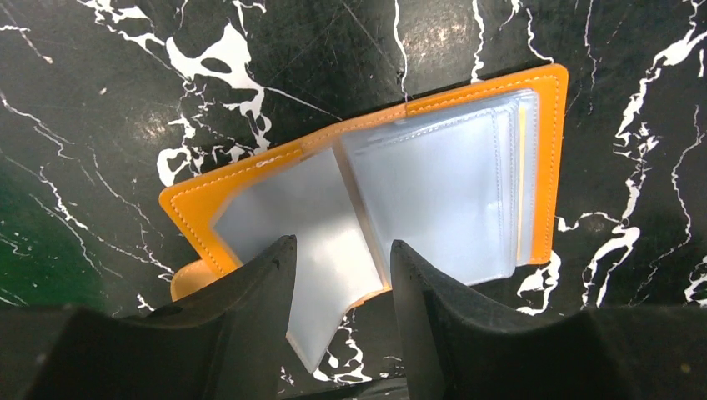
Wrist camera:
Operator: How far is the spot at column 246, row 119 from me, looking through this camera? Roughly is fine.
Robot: Approx. 14 centimeters
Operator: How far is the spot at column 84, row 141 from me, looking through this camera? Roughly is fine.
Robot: Approx. 14 centimeters
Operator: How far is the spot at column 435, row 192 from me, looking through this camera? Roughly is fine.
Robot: Approx. 15 centimeters
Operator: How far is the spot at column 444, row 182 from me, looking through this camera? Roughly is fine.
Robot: Approx. 14 centimeters
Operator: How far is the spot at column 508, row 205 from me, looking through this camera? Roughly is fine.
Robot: Approx. 15 centimeters
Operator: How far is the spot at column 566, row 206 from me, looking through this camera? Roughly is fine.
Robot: Approx. 17 centimeters
